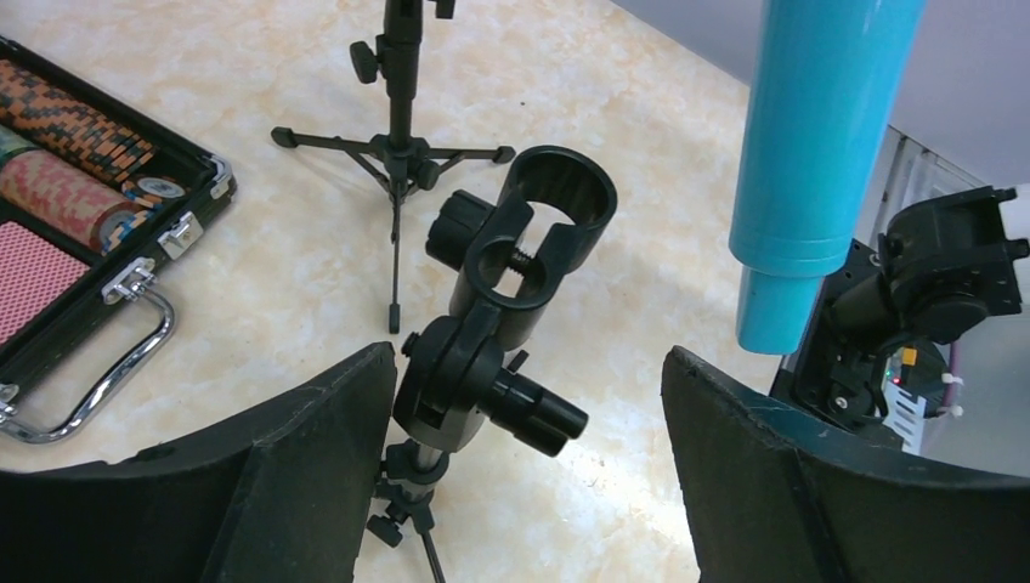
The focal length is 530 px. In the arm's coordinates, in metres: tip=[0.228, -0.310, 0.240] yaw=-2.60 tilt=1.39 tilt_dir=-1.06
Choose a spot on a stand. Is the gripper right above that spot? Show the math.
Stand: at (406, 154)
Going straight down, the gripper lands at: (523, 359)
Offset right in the image ≈ -0.054 m
Offset up in the image ≈ 0.204 m
Image right, in the arm's axes = (cos(yaw), sin(yaw)) = (cos(-2.60), sin(-2.60)) = (-0.857, -0.516)
Image up, in the arm's axes = (-sin(yaw), cos(yaw)) = (0.516, -0.857)
Move = offset right × image right + offset up × image up = -0.054 × (-0.857, -0.516) + 0.204 × (0.516, -0.857) = (0.152, -0.147) m
Target = tip + move = (0.228, -0.310) + (0.152, -0.147) = (0.380, -0.457) m
Distance to move = √(0.152² + (-0.147)²) = 0.211 m
Lined up (within 0.02 m)? 0.211 ≥ 0.02, so no
